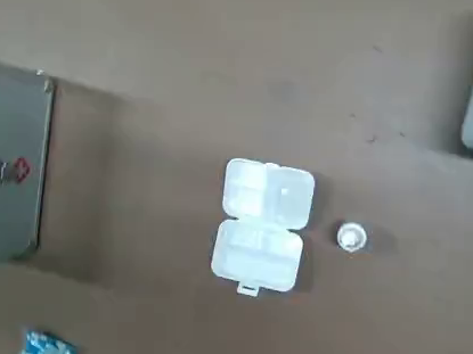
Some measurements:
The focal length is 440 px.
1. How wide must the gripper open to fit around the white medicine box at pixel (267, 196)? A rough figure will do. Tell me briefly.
Something like 0.10 m.
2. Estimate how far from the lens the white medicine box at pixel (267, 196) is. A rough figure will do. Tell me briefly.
Looks like 0.54 m.
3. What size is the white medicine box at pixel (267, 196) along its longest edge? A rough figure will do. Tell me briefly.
It comes to about 0.17 m.
